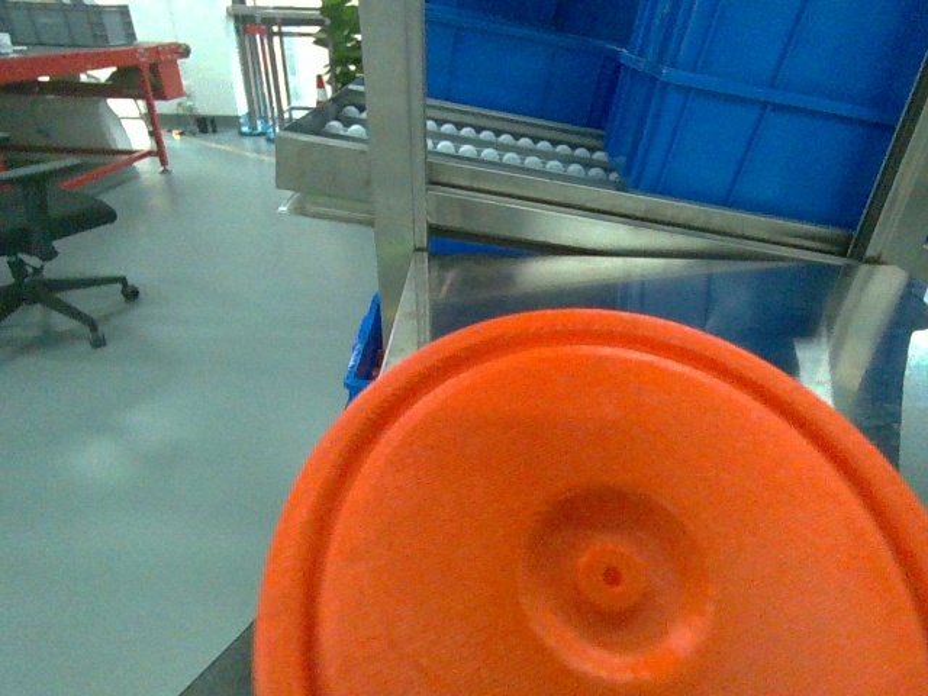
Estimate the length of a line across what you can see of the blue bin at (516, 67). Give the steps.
True span ≈ 15.7 cm
Endpoints: (507, 111), (525, 28)
Span in the image = √((525 - 507)² + (111 - 28)²) = 85 px
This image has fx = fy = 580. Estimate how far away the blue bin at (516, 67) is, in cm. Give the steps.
Depth = focal length × true span / span in the image = 580 × 15.7 / 85 = 107.1 cm
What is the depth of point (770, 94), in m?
0.719
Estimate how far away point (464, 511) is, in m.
0.079
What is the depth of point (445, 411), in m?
0.085
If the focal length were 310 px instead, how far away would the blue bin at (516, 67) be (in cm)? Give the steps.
Depth = focal length × true span / span in the image = 310 × 15.7 / 85 = 57.3 cm
